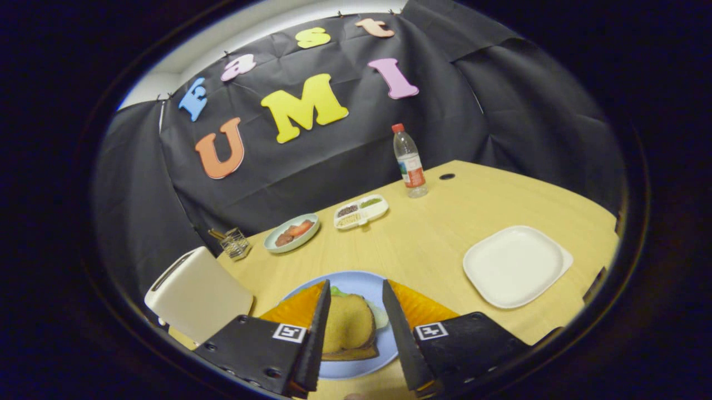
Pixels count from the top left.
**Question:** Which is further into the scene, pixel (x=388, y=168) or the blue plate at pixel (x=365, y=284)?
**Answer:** The more distant is pixel (x=388, y=168).

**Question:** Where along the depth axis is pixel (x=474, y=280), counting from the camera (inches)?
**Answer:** The depth is 7.1 inches.

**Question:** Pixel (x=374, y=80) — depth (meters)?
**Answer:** It's roughly 0.662 meters from the lens.

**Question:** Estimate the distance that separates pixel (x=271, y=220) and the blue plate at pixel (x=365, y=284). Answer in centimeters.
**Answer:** About 75.0 centimeters.

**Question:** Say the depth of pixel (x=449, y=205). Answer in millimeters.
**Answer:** Close to 410 millimeters.

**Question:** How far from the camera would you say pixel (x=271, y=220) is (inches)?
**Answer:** 32.6 inches from the camera.

